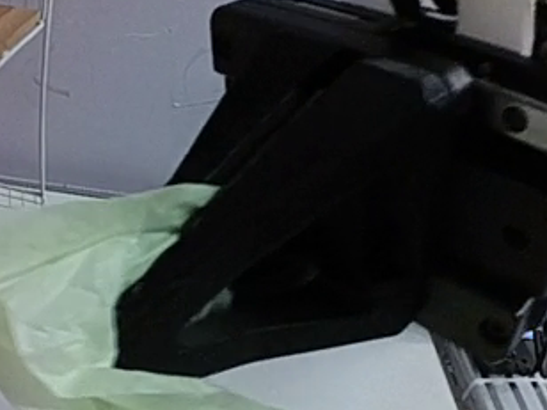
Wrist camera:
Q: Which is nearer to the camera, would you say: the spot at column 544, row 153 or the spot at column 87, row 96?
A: The spot at column 544, row 153
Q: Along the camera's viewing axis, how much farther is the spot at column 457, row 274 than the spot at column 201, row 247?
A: Approx. 3.4 cm
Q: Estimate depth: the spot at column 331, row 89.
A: Approx. 11.2 cm
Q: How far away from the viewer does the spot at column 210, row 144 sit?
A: Approx. 11.7 cm
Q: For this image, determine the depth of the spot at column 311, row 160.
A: Approx. 10.4 cm
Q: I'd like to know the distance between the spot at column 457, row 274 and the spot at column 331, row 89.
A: Approx. 5.3 cm
